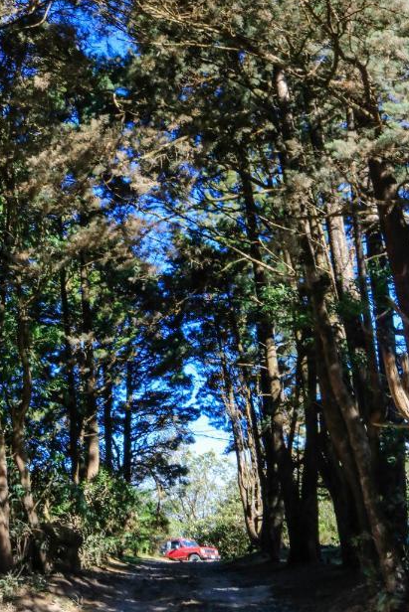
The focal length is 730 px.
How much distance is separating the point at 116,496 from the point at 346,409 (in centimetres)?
943

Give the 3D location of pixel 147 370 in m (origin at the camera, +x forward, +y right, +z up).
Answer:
(22.03, -1.73, -1.96)

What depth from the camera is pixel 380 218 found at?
10117 mm

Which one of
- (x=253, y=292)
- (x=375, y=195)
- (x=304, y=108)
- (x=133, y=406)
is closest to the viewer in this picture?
(x=375, y=195)

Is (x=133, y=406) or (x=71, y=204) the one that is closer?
(x=71, y=204)

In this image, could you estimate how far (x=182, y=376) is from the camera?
71.4 feet

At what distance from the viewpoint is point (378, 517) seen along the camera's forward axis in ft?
34.0

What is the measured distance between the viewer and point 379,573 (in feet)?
34.0

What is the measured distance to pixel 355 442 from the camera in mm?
11045

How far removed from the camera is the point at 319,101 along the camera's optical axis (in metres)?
11.2

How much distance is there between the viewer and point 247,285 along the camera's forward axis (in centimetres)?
1815

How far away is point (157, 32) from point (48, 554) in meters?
9.97

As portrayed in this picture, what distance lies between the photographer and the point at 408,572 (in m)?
10.6

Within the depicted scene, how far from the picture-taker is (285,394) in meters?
20.7

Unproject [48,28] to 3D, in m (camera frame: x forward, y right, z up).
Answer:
(11.30, -2.39, 4.25)

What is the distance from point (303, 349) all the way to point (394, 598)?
753 cm

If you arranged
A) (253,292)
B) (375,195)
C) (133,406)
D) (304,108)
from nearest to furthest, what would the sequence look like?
1. (375,195)
2. (304,108)
3. (253,292)
4. (133,406)

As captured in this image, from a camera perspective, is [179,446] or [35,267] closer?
[35,267]

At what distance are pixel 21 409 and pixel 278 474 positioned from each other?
888 centimetres

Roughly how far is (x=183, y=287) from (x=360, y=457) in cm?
798

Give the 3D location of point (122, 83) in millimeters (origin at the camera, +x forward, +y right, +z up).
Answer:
(11913, -1321, 3582)

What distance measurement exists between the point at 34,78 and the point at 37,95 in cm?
70

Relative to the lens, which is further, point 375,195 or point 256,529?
point 256,529
